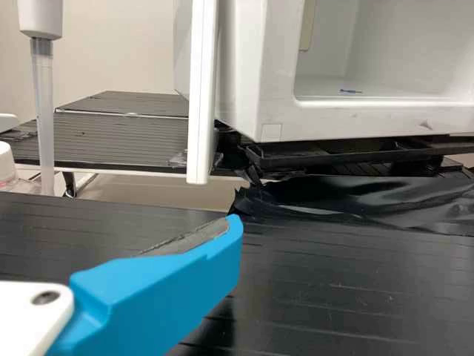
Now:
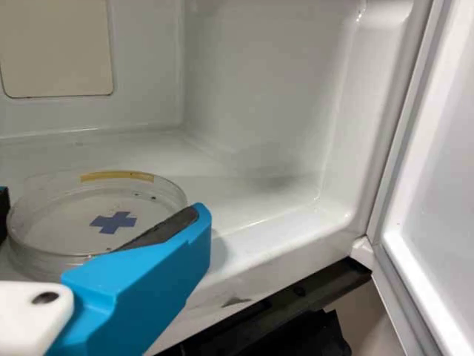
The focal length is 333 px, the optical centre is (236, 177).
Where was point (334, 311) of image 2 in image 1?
[462, 165]
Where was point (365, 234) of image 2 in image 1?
out of view
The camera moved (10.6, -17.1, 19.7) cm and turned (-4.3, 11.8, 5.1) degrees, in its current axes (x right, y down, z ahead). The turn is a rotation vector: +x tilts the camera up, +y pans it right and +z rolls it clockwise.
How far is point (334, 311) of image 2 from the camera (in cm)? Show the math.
Same point in image 1: (462, 165)
Lens distortion: small
Corrected for the turn = (462, 165) rotated by (4.3, -11.8, -5.1) degrees = (372, 127)
Shift in y = 127 - 311 = -184 px
Pixels from centre = 127 - 177 = -50 px
Depth = (focal length * move down - pixels from centre * move ahead) / shift = (333 * (-17.1) - (-50) * 19.7) / (-184) = (-5694.3 - (-985)) / (-184) = -4709.3 / (-184) = 25.6 cm
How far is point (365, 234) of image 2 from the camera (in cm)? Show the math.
Same point in image 1: out of view, so can't triangulate
Depth: about 25.7 cm
